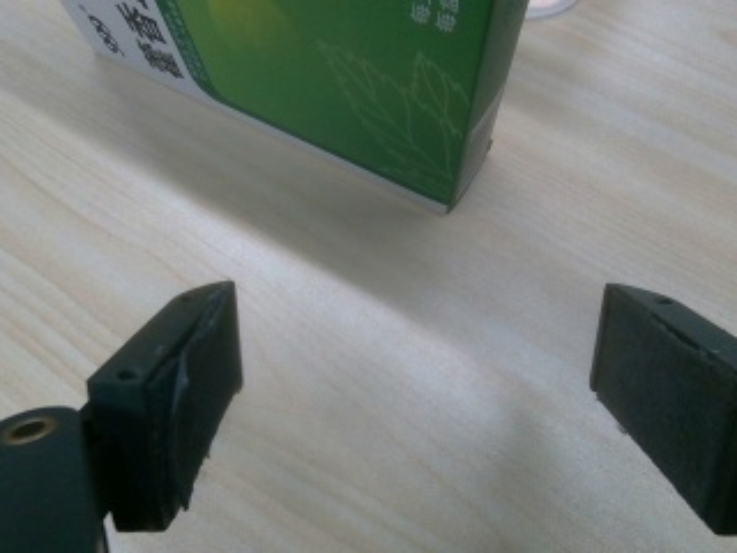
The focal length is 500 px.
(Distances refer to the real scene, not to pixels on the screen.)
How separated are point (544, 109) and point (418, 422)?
0.110 metres

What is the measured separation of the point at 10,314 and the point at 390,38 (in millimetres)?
127

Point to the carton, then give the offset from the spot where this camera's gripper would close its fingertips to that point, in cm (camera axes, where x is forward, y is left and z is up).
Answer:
(344, 79), offset (0.9, 1.5, 5.7)

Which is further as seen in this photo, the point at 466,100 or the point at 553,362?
the point at 553,362

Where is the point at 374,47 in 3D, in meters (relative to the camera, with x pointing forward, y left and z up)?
(0.108, -0.001, 0.050)

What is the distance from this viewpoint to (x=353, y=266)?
0.142 meters

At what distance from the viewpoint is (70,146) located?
16.5 cm

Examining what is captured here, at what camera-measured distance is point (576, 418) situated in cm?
12.3

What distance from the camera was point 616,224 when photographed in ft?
0.478

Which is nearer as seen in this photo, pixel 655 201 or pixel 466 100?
pixel 466 100

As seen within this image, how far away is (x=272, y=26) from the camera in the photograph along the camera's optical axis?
12.0cm

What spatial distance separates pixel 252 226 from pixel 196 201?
2.1 cm

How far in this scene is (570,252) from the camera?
0.466 ft

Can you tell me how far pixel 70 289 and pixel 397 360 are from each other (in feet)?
0.313

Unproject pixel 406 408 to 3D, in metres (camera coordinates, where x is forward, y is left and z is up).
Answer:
(0.125, -0.009, -0.033)

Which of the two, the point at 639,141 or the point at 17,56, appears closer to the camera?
the point at 639,141

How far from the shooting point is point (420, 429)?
0.124 metres

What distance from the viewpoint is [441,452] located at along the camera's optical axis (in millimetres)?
121
